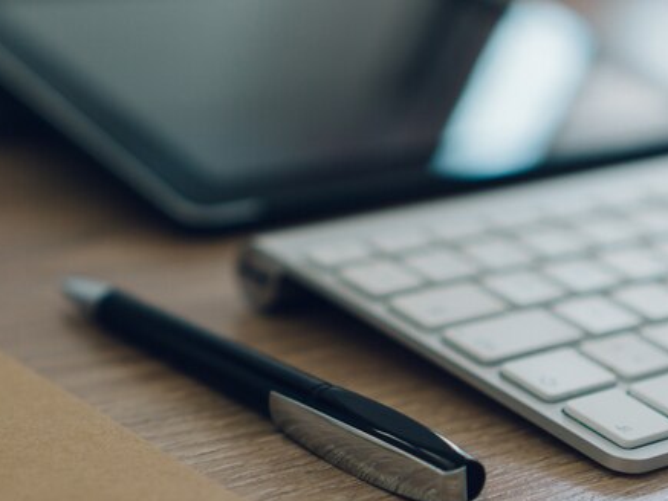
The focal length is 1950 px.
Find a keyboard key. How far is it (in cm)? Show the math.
Pixel: (511, 335)
Endpoints: (448, 341), (580, 330)
Size in pixels = sqrt((580 - 448)^2 + (341 - 330)^2) = 132 px
True size: about 3.4 cm
Distance from the camera = focal length * true size / size in pixels = 1950 * 3.4 / 132 = 50.2 cm
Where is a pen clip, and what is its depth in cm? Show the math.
Pixel: (378, 457)
Endpoints: (269, 411), (476, 495)
Size in pixels = sqrt((476 - 269)^2 + (495 - 411)^2) = 223 px
True size: about 5.2 cm
Distance from the camera = focal length * true size / size in pixels = 1950 * 5.2 / 223 = 45.5 cm
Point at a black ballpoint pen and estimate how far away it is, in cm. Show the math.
Pixel: (298, 402)
Endpoints: (63, 283), (476, 494)
Size in pixels = sqrt((476 - 63)^2 + (494 - 283)^2) = 464 px
True size: about 11.0 cm
Distance from the camera = focal length * true size / size in pixels = 1950 * 11.0 / 464 = 46.2 cm
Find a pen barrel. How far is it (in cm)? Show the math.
Pixel: (204, 353)
Endpoints: (97, 307), (304, 396)
Size in pixels = sqrt((304 - 97)^2 + (396 - 307)^2) = 225 px
True size: about 5.8 cm
Distance from the camera = focal length * true size / size in pixels = 1950 * 5.8 / 225 = 50.3 cm
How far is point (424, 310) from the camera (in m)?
0.512
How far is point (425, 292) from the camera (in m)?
0.523
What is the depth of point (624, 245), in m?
0.566
